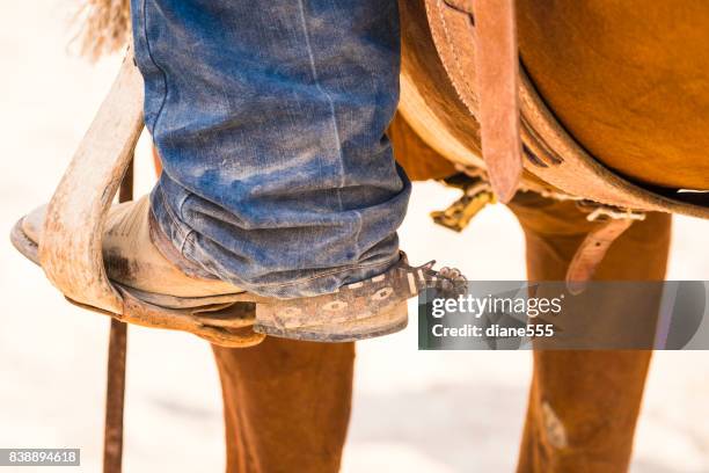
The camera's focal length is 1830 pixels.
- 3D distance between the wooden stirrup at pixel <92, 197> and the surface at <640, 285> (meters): 0.56
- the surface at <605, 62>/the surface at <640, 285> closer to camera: surface at <605, 62>
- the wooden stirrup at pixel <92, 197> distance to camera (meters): 1.30
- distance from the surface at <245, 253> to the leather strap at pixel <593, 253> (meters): 0.37
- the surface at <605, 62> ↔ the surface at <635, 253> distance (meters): 0.50
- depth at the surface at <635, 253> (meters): 1.62
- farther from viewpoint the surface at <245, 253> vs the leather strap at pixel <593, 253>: leather strap at pixel <593, 253>
